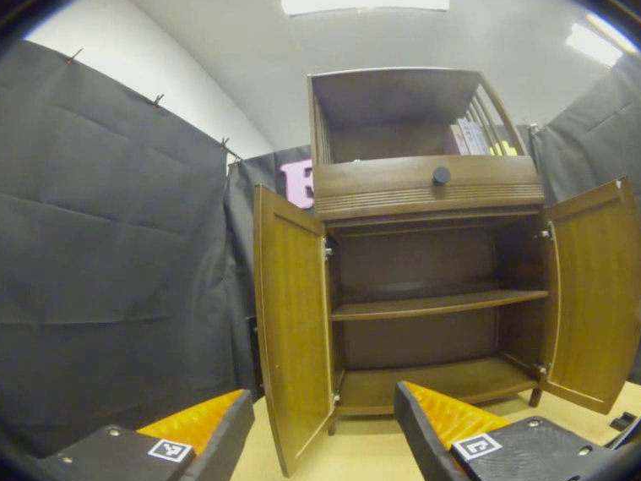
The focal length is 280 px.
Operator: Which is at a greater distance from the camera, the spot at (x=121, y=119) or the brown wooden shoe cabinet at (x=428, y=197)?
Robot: the spot at (x=121, y=119)
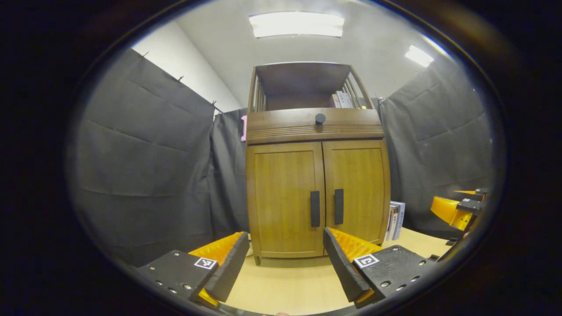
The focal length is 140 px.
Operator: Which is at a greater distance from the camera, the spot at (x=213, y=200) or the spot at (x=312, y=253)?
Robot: the spot at (x=213, y=200)
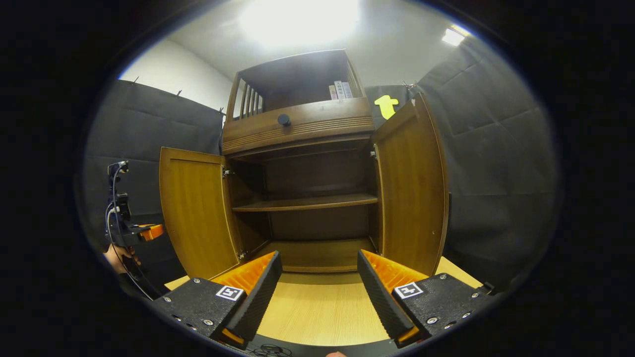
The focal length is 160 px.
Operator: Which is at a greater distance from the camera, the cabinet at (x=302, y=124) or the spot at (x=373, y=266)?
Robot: the cabinet at (x=302, y=124)
